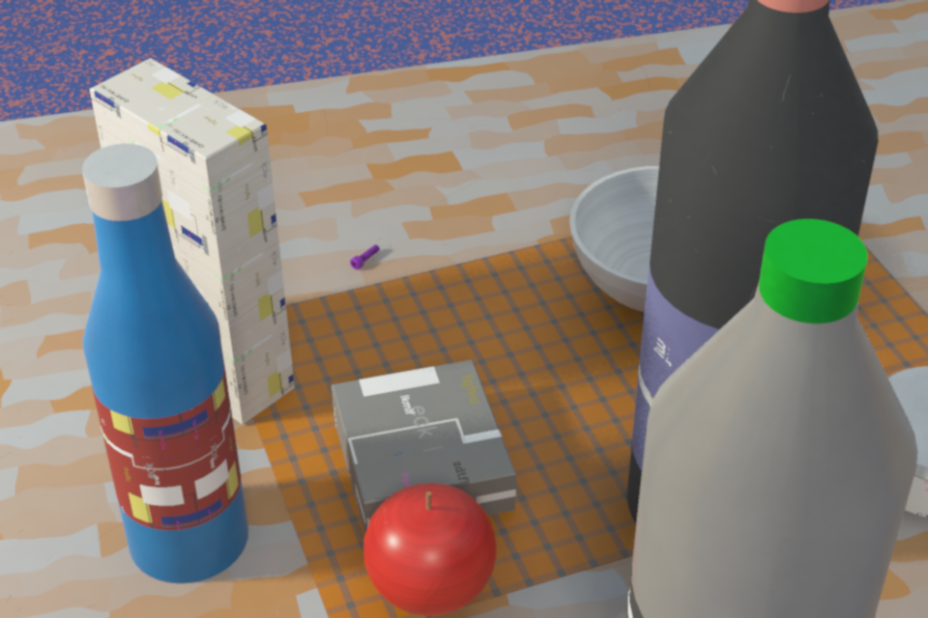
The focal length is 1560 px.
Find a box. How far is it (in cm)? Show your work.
Pixel: (422, 436)
Endpoints: (345, 461), (500, 434)
Size in pixels = sqrt((500 - 345)^2 + (461 - 434)^2) = 157 px
Physical size ≈ 8.0 cm
Depth = focal length * physical size / size in pixels = 1560 * 8.0 / 157 = 79.5 cm
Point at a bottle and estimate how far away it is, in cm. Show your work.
Pixel: (776, 453)
Endpoints: (649, 410), (914, 439)
Size in pixels = sqrt((914 - 649)^2 + (439 - 410)^2) = 267 px
Physical size ≈ 8.5 cm
Depth = focal length * physical size / size in pixels = 1560 * 8.5 / 267 = 49.7 cm
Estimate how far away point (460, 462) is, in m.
0.780
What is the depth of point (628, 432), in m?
0.835
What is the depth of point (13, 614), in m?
0.747
